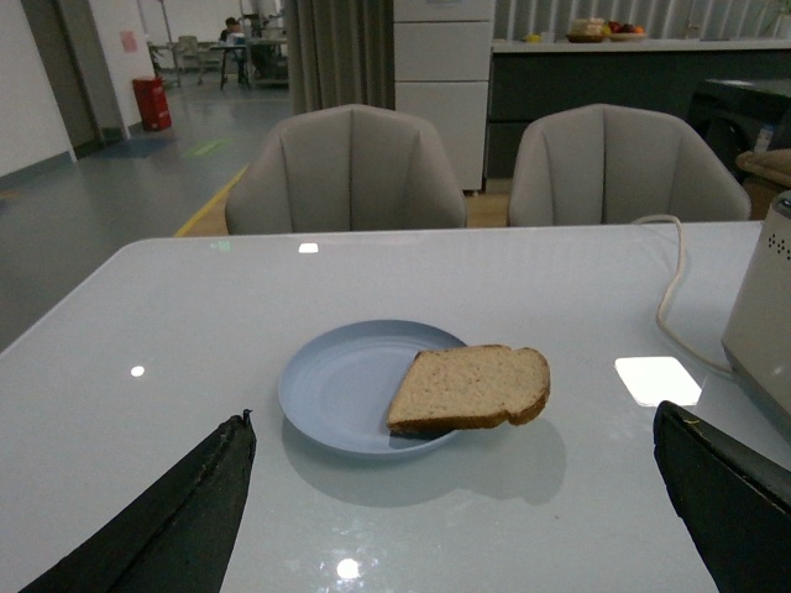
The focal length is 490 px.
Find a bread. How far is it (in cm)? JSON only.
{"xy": [473, 386], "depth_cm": 43.4}
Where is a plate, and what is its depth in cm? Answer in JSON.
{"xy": [339, 383], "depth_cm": 49.9}
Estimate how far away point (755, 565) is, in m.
0.076
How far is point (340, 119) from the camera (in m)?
1.008
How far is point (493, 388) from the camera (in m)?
0.423
